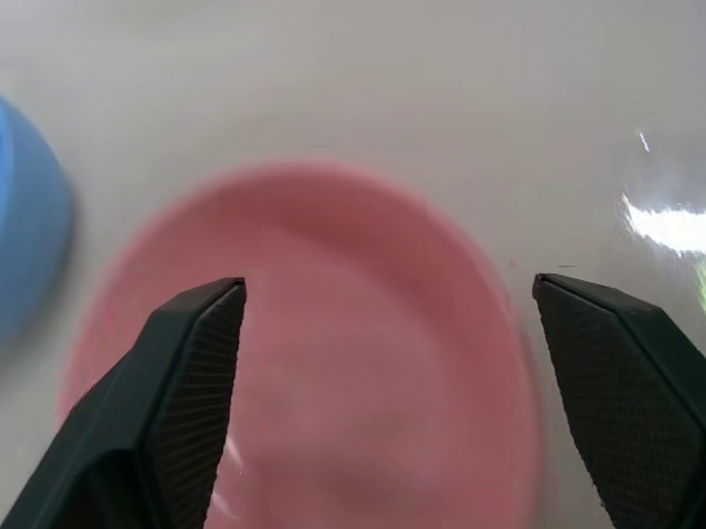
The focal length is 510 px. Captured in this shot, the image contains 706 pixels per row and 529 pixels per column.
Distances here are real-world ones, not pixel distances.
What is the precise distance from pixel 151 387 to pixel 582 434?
2.71 inches

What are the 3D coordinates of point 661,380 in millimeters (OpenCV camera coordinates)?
(39, 15, 65)

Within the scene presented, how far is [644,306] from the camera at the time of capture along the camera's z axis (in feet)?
0.255

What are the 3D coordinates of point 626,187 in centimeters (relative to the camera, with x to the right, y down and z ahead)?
(8.7, -2.5, 16.3)

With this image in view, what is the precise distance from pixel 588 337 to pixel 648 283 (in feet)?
0.288

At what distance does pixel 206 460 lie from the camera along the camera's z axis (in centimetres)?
7.7

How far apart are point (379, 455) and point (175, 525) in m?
0.109

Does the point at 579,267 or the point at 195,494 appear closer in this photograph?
the point at 195,494

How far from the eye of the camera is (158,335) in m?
0.073

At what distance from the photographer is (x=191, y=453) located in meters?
0.070

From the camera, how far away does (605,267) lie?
158mm

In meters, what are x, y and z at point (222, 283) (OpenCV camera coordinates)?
(-0.025, 0.004, 0.098)

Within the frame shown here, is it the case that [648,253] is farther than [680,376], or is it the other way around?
[648,253]

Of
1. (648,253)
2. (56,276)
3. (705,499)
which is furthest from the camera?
(56,276)

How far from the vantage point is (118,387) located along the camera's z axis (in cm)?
6.4

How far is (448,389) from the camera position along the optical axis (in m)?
0.162

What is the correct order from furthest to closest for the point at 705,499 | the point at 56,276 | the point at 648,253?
the point at 56,276
the point at 648,253
the point at 705,499

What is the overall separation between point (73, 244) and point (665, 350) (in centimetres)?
24.1

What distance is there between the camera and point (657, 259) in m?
0.156

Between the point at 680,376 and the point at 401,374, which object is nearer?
the point at 680,376

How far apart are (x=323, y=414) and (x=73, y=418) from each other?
0.390 ft

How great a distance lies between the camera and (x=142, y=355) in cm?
6.9
